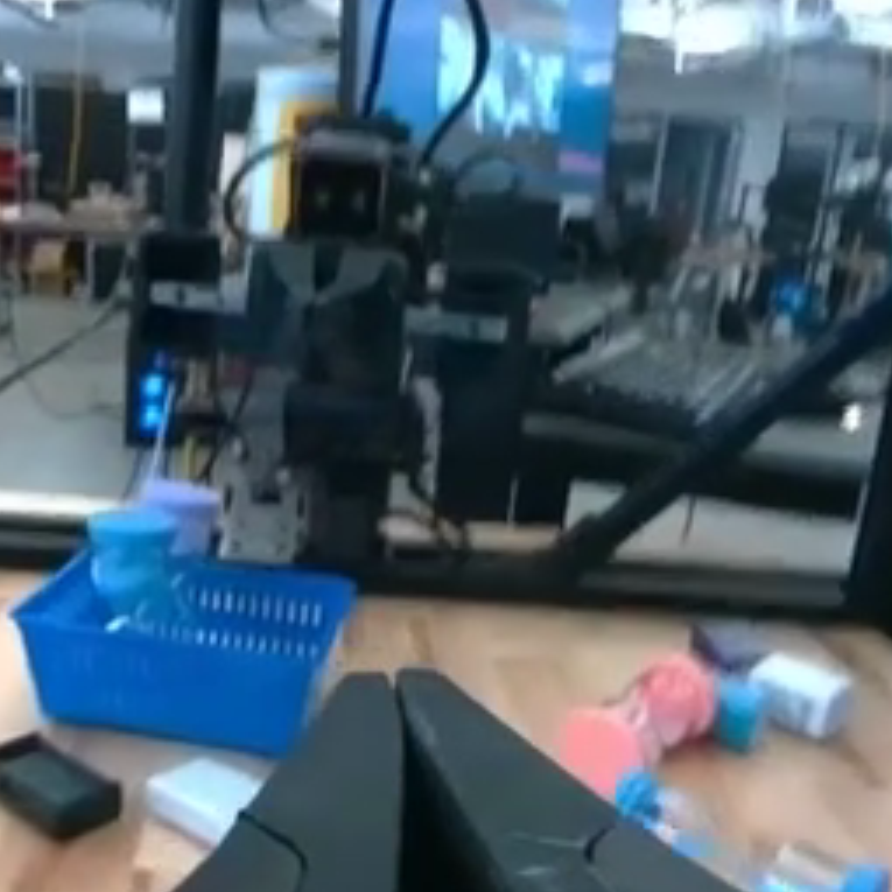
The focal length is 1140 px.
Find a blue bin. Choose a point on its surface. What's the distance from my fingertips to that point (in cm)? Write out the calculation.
Where the fingertips would meet: pixel (395, 715), depth ≈ 11.0 cm
Blue bin: pixel (204, 680), depth ≈ 52.9 cm
Forward = object depth − fingertip depth = 52.9 − 11.0 = 41.9 cm
Right of the fingertips ≈ -5.0 cm
Down from the fingertips ≈ 5.7 cm
Distance = √(forward² + right² + down²) = √(41.9² + (-5.0)² + 5.7²) = 42.6 cm
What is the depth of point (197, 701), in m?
0.533
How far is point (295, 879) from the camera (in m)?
0.065
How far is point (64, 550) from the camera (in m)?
0.754
